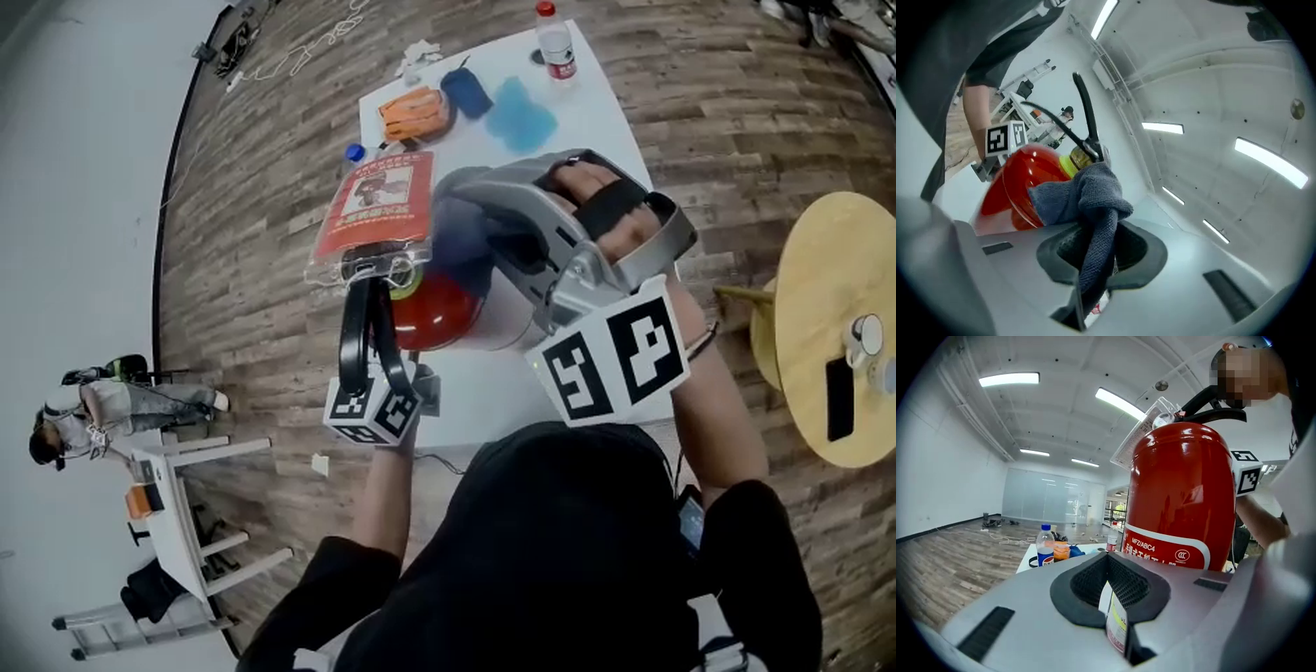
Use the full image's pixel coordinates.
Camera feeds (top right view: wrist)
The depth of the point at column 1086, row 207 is 0.08 metres.
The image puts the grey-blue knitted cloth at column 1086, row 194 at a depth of 0.09 metres.
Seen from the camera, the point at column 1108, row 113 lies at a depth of 3.33 metres.
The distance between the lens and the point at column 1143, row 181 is 5.12 metres.
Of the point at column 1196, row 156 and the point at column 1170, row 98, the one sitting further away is the point at column 1196, row 156.
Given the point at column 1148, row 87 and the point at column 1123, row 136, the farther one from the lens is the point at column 1123, row 136.
